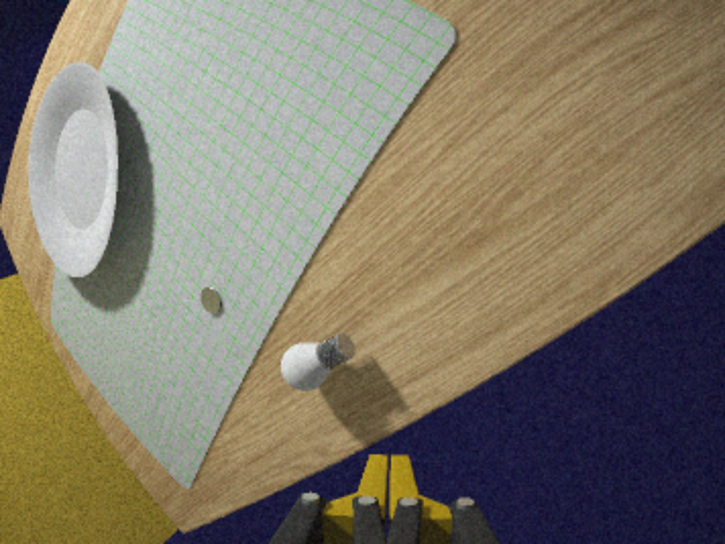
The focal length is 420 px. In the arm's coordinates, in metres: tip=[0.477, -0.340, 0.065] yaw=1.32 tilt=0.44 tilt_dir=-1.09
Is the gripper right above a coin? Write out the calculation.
Coin: at (210, 300)
Spot straight below the gripper: (453, 358)
Error right in the picture ≈ -0.179 m
Error up in the picture ≈ 0.012 m
Picture right, in the arm's axes = (cos(yaw), sin(yaw)) = (cos(1.32), sin(1.32)) = (0.248, 0.969)
Picture up, in the arm's axes = (-sin(yaw), cos(yaw)) = (-0.969, 0.248)
Move = error right × picture right + error up × picture up = -0.179 × (0.248, 0.969) + 0.012 × (-0.969, 0.248) = (-0.056, -0.170) m
New position = tip + move = (0.477, -0.340) + (-0.056, -0.170) = (0.421, -0.510) m
Length of the move = √((-0.056)² + (-0.170)²) = 0.179 m
Lined up (within 0.02 m)? 0.179 ≥ 0.02, so no
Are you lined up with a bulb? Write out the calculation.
Bulb: at (314, 361)
Spot straight below the gripper: (453, 358)
Error right in the picture ≈ -0.077 m
Error up in the picture ≈ -0.006 m
Picture right, in the arm's axes = (cos(yaw), sin(yaw)) = (cos(1.32), sin(1.32)) = (0.248, 0.969)
Picture up, in the arm's axes = (-sin(yaw), cos(yaw)) = (-0.969, 0.248)
Move = error right × picture right + error up × picture up = -0.077 × (0.248, 0.969) + (-0.006) × (-0.969, 0.248) = (-0.013, -0.076) m
New position = tip + move = (0.477, -0.340) + (-0.013, -0.076) = (0.464, -0.416) m
Length of the move = √((-0.013)² + (-0.076)²) = 0.077 m
Lined up (within 0.02 m)? 0.077 ≥ 0.02, so no
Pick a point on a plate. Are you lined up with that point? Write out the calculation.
Plate: at (74, 170)
Spot straight below the gripper: (453, 358)
Error right in the picture ≈ -0.372 m
Error up in the picture ≈ 0.122 m
Picture right, in the arm's axes = (cos(yaw), sin(yaw)) = (cos(1.32), sin(1.32)) = (0.248, 0.969)
Picture up, in the arm's axes = (-sin(yaw), cos(yaw)) = (-0.969, 0.248)
Move = error right × picture right + error up × picture up = -0.372 × (0.248, 0.969) + 0.122 × (-0.969, 0.248) = (-0.210, -0.330) m
New position = tip + move = (0.477, -0.340) + (-0.210, -0.330) = (0.267, -0.670) m
Length of the move = √((-0.210)² + (-0.330)²) = 0.391 m
Lined up (within 0.02 m)? 0.391 ≥ 0.02, so no
